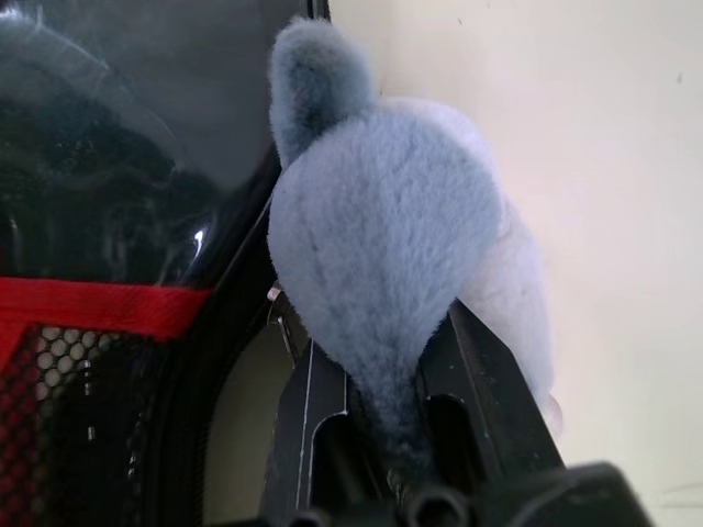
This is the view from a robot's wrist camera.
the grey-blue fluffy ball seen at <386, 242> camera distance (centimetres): 6.4
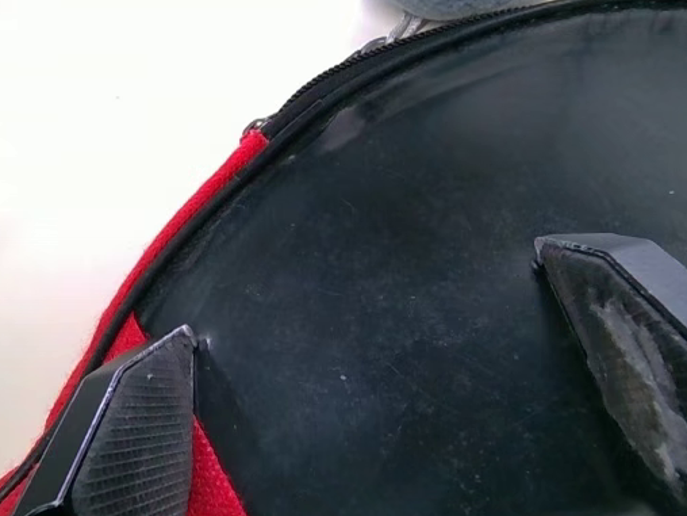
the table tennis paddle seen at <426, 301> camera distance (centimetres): 10.6
